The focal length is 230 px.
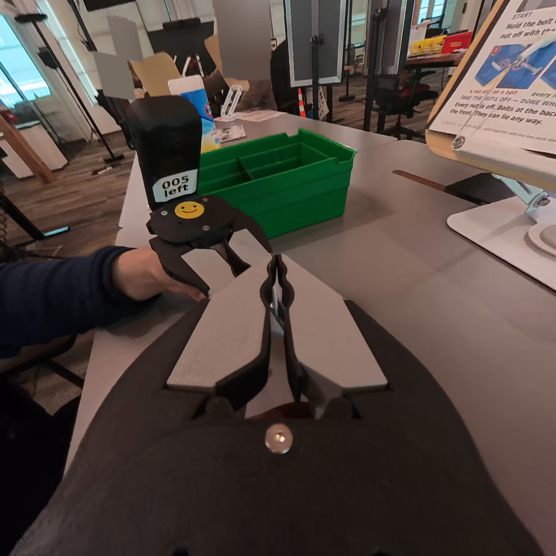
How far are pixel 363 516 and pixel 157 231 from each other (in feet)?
0.682

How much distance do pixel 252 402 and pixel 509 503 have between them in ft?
0.580

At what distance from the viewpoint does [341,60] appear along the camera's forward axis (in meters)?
1.016

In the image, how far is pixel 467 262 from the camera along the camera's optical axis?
0.934ft

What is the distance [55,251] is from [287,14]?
250.4cm

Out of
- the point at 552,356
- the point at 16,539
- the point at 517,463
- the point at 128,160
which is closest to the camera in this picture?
the point at 517,463

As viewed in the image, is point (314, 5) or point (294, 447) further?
point (314, 5)

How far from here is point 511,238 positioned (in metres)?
0.299

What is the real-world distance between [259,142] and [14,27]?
6.976m

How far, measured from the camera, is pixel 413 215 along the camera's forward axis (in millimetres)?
375

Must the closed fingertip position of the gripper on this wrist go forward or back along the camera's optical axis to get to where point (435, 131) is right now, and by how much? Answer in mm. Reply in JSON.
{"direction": "forward", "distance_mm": 133}

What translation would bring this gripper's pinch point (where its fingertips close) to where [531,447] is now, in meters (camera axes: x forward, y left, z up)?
(0.004, -0.172, -0.128)

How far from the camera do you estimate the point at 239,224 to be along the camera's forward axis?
0.706 feet

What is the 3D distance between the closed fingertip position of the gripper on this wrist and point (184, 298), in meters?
0.212

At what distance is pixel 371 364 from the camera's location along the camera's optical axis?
0.070 metres

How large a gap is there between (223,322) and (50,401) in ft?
5.000

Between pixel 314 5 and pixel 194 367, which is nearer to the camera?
pixel 194 367

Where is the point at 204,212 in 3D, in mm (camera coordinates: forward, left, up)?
(215, 68, 60)

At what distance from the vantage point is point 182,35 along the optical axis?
496.4cm

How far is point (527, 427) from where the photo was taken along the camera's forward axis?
165mm

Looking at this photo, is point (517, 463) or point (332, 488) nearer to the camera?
point (332, 488)

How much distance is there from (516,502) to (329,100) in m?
4.647

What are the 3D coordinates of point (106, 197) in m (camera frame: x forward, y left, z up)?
(3.017, 2.223, 1.039)

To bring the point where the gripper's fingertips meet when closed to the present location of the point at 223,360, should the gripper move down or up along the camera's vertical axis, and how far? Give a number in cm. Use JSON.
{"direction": "down", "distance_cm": 3.9}

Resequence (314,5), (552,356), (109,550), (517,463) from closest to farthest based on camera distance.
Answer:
(109,550)
(517,463)
(552,356)
(314,5)

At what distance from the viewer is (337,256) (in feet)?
1.081

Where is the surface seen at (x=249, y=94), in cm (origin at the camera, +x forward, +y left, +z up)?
(154.8, 18.7, 121.7)
